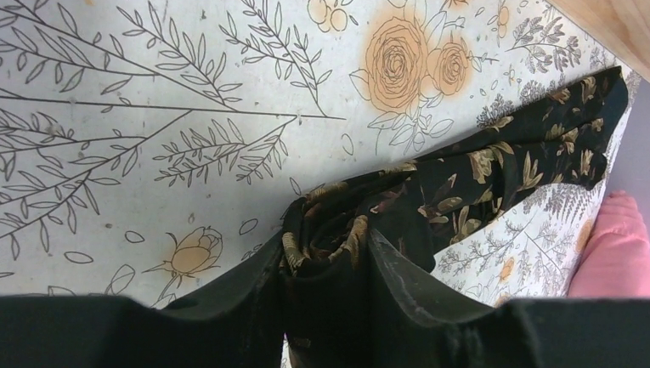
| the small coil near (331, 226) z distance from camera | 150 millimeters |
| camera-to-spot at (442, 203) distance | 193 millimeters |
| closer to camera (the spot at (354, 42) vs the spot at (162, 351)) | The spot at (162, 351) |
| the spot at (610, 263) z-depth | 386 millimeters |
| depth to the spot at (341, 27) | 144 millimeters |
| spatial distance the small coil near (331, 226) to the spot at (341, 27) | 78 millimeters |
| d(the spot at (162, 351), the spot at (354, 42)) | 136 millimeters |
